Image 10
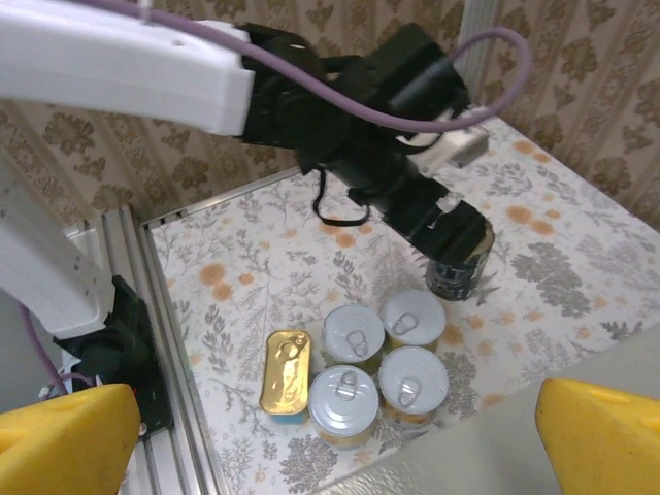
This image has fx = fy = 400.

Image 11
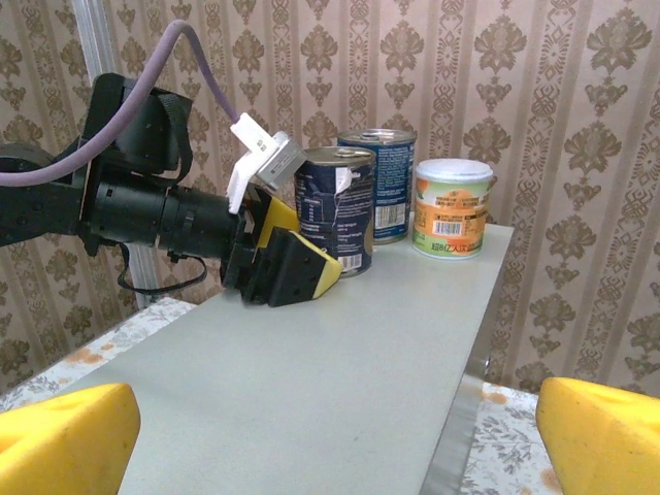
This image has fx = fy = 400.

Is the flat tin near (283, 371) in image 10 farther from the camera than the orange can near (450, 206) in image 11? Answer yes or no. yes
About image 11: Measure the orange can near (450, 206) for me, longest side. 103mm
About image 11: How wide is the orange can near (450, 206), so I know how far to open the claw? 71mm
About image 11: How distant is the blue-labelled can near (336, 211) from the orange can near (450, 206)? 117mm
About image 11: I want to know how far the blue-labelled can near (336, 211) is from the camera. 354mm
